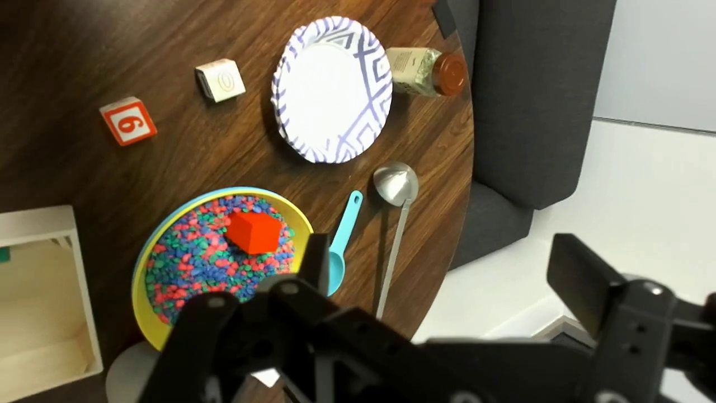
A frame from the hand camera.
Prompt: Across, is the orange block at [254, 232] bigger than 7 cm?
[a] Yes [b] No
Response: b

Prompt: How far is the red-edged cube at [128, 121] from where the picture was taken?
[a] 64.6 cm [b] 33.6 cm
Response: b

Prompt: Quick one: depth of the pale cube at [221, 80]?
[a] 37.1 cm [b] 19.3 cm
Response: a

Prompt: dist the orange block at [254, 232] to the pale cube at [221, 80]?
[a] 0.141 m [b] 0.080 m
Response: a

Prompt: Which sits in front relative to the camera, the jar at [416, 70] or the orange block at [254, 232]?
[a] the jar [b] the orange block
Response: b

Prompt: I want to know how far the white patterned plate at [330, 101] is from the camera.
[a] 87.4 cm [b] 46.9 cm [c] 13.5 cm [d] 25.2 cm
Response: b

